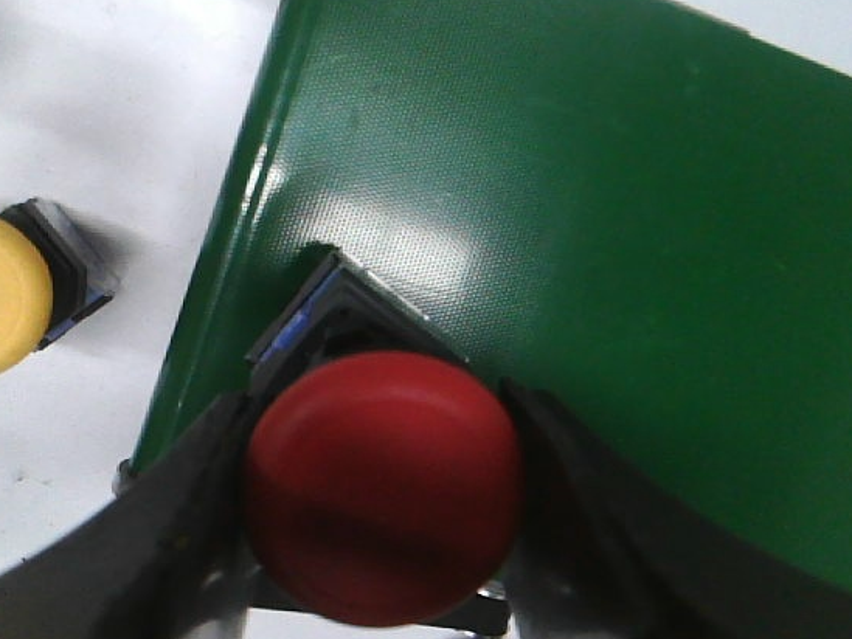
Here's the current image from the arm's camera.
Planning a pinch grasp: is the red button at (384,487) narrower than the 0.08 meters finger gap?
Yes.

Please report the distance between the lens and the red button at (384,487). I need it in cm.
~10.1 centimeters.

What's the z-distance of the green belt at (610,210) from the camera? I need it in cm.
~19.0 centimeters.

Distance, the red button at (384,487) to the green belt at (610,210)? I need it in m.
~0.115 meters.

